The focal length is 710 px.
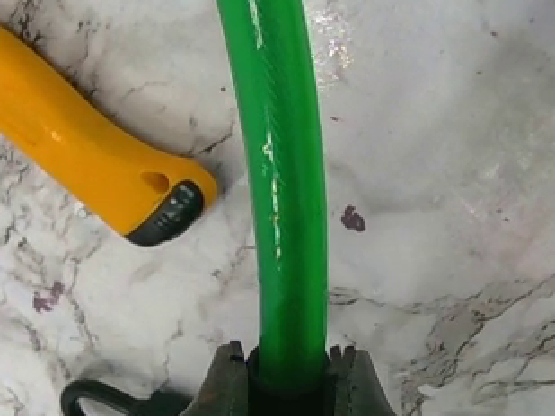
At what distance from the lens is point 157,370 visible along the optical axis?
0.304 meters

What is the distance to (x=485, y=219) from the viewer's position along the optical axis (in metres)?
0.214

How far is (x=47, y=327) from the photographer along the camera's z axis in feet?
1.030

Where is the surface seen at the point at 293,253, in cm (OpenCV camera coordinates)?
(0.3, 0.8, 12.2)

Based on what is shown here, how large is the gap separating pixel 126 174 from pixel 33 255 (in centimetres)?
9.0

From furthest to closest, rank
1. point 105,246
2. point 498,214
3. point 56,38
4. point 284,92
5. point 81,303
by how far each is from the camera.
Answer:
1. point 81,303
2. point 105,246
3. point 56,38
4. point 498,214
5. point 284,92

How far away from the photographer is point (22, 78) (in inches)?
8.97

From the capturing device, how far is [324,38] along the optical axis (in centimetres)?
20.4

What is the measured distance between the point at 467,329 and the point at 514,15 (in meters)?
0.106

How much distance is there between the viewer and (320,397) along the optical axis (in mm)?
128

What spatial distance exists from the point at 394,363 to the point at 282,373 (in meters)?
0.137

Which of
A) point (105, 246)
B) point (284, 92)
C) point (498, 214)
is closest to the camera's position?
point (284, 92)

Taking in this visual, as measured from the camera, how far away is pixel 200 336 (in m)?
0.284

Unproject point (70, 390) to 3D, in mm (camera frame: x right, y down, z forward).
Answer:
(-91, 81, 312)

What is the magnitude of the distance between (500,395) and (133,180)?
148mm

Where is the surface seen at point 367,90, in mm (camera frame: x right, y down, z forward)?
(26, -34, 207)

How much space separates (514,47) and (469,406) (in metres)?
0.135

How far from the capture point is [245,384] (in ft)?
0.393

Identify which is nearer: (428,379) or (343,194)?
(343,194)

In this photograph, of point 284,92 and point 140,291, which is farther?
point 140,291

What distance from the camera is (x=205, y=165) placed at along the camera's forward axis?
9.49 inches

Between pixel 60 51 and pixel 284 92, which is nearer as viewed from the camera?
pixel 284 92

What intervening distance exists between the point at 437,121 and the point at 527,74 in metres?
0.028
